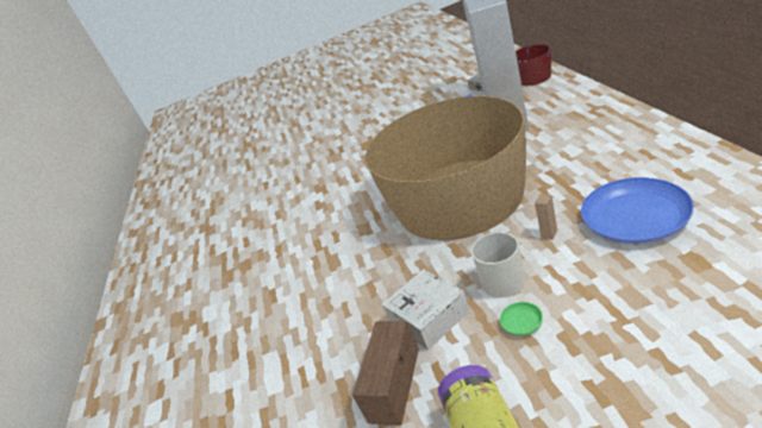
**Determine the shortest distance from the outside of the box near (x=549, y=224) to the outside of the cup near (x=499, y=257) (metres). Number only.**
0.065

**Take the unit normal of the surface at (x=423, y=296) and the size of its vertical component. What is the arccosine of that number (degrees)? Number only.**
0

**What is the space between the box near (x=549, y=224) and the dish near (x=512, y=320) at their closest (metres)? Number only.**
0.128

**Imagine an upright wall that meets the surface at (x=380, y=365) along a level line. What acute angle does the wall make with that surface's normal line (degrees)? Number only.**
0

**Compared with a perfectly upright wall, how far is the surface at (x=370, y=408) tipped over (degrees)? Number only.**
0

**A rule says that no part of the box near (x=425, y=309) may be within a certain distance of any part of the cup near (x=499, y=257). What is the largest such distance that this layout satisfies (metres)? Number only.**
0.034

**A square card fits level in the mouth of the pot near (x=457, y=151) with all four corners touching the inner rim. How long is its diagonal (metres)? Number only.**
0.246

